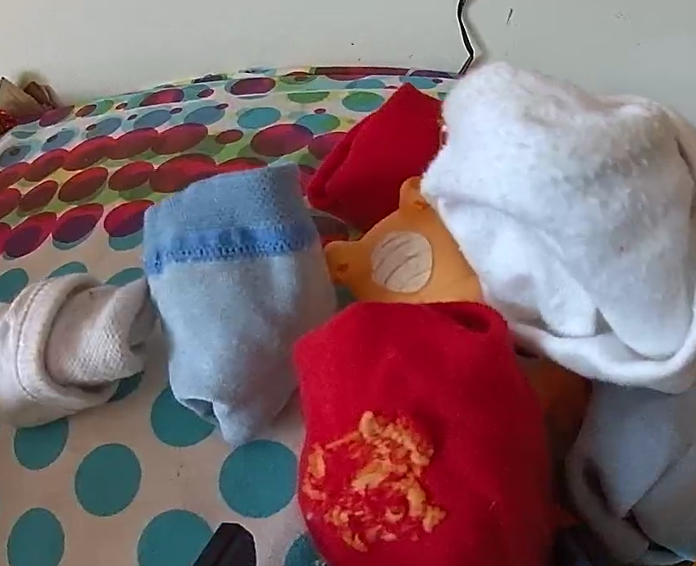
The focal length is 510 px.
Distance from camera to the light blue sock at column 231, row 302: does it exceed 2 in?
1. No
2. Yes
2.
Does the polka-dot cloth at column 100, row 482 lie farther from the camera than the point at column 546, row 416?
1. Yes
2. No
1.
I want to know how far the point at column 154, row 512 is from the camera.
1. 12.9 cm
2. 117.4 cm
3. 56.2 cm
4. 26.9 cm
1.
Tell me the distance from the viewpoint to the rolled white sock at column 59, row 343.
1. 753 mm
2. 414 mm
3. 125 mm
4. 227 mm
3.
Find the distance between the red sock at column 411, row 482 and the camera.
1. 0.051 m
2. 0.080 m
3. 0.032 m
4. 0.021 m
2.
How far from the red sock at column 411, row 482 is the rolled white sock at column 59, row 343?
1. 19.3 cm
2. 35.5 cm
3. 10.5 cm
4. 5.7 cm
3.
